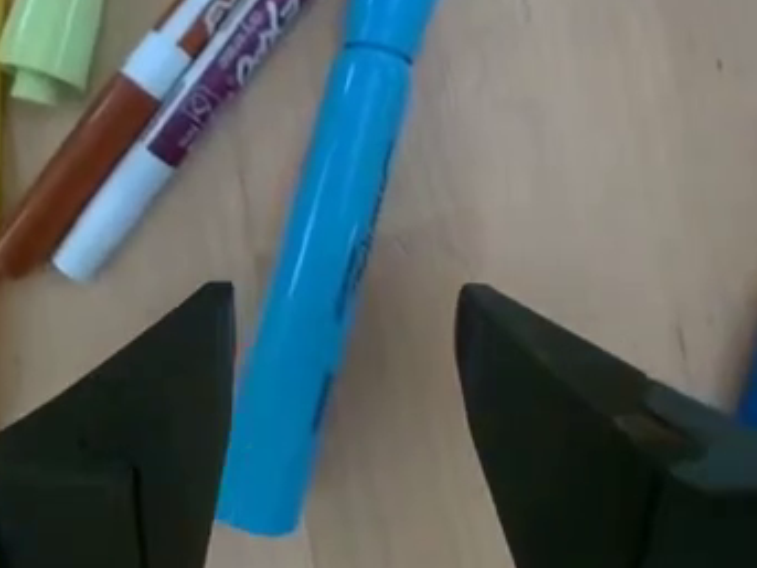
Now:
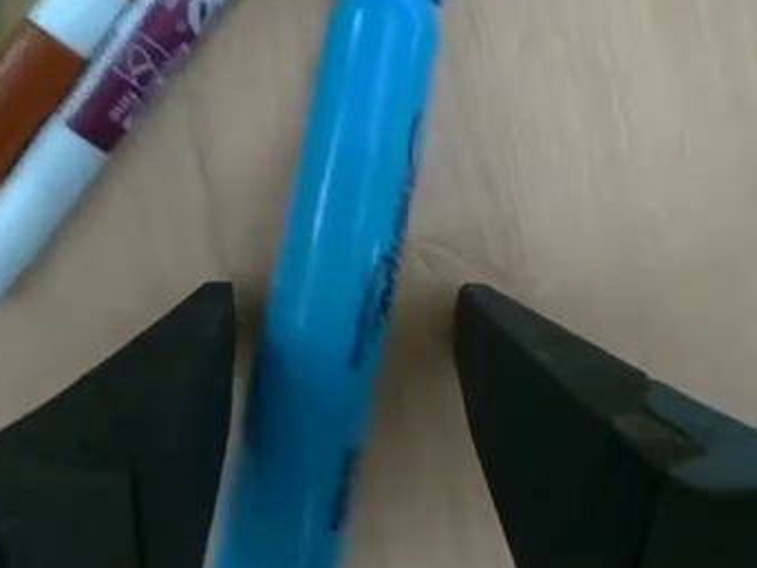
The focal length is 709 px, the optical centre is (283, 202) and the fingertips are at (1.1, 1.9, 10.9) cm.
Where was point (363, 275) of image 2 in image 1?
[344, 253]
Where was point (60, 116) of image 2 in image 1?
[142, 141]
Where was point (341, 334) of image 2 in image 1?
[332, 294]
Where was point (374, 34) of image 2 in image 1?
[361, 84]
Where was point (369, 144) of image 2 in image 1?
[352, 161]
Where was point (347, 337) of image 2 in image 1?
[337, 296]
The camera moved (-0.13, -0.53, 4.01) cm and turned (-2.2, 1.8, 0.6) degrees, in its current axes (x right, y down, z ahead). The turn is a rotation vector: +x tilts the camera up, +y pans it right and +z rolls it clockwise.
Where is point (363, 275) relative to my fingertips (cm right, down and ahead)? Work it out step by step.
Same point in image 1: (344, 253)
Lens distortion: small
With the camera's turn undone = (344, 253) rotated by (2.2, -1.8, -0.6) degrees = (322, 225)
Shift in y = 225 - 275 = -50 px
Pixels from centre = 225 - 202 = 23 px
Depth = (focal length * move down - pixels from centre * move ahead) / shift = (709 * (-0.53) - 23 * 4.01) / (-50) = (-375.77 - 92.23) / (-50) = -468 / (-50) = 9.4 cm
Right of the camera = (x - centre x) * depth / focal length = (363 - 283) * 9.4 / 709 = 1.1 cm
Down from the camera = (y - centre y) * depth / focal length = (275 - 202) * 9.4 / 709 = 1.0 cm
Offset = (right, down, depth) - fingertips = (1.1, 1.0, 9.4) - (1.1, 1.9, 10.9) = (0.0, -0.9, -1.5) cm
If I closed now, would that point be between the fingertips? maybe
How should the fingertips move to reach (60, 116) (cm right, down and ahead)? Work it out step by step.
Same point in image 1: (142, 141)
Lens distortion: small
With the camera's turn undone = (142, 141) rotated by (2.2, -1.8, -0.6) degrees = (117, 115)
Shift in x = 117 - 60 = 57 px
Pixels from centre = 117 - 283 = -166 px
Depth = (focal length * move right - pixels from centre * move ahead) / shift = (709 * (-0.13) - (-166) * 4.01) / 57 = (-92.17 - (-665.66)) / 57 = 573.49 / 57 = 10.1 cm
Right of the camera = (x - centre x) * depth / focal length = (60 - 283) * 10.1 / 709 = -3.2 cm
Down from the camera = (y - centre y) * depth / focal length = (116 - 202) * 10.1 / 709 = -1.2 cm
Offset = (right, down, depth) - fingertips = (-3.2, -1.2, 10.1) - (1.1, 1.9, 10.9) = (-4.3, -3.1, -0.8) cm
If I closed now, would that point be between the fingertips? no
